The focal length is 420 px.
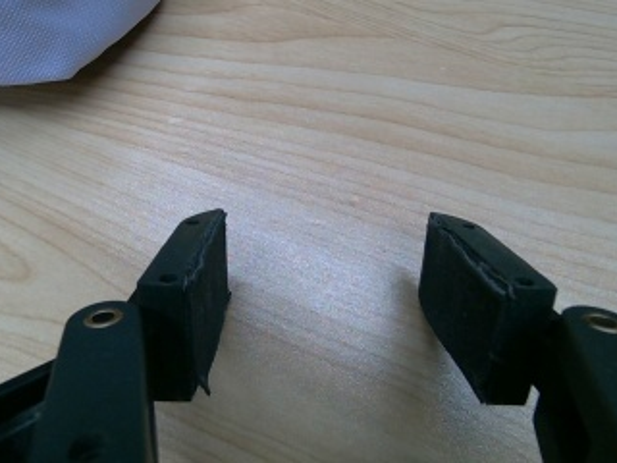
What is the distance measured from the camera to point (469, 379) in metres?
0.077

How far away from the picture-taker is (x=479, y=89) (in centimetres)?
15.0

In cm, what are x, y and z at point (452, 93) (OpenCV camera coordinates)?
(5.0, -4.8, 14.8)

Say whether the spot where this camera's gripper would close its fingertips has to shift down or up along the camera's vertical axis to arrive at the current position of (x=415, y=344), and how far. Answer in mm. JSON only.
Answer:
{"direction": "down", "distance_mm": 22}

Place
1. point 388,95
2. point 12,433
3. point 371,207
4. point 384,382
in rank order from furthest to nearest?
point 388,95, point 371,207, point 384,382, point 12,433

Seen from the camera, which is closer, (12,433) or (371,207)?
(12,433)

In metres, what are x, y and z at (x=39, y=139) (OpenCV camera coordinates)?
(-0.087, -0.030, 0.132)

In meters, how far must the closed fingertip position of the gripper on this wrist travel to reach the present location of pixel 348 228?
0.013

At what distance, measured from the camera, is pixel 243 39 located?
159mm

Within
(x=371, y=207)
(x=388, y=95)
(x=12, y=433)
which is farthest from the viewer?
(x=388, y=95)

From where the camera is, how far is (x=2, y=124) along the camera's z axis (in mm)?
134

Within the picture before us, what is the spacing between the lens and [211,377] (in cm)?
9.9

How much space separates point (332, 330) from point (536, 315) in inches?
1.97

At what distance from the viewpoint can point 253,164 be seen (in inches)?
5.11

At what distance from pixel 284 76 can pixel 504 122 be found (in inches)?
3.02

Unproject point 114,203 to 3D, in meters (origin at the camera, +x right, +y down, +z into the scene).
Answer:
(-0.057, -0.008, 0.121)

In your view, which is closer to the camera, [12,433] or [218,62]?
[12,433]

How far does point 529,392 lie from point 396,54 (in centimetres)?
12.6

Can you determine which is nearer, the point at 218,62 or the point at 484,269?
the point at 484,269

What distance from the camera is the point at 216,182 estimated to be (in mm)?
126

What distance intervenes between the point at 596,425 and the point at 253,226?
0.088m

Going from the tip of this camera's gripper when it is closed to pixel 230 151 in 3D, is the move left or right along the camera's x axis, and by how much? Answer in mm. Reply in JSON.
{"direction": "left", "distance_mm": 29}

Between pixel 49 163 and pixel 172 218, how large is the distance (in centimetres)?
4.6

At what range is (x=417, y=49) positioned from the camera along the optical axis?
0.159 m

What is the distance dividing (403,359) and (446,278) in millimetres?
29

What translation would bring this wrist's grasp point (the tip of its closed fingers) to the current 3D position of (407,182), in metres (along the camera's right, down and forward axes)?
(0.026, -0.021, 0.016)

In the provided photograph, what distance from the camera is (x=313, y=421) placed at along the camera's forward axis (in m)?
0.095
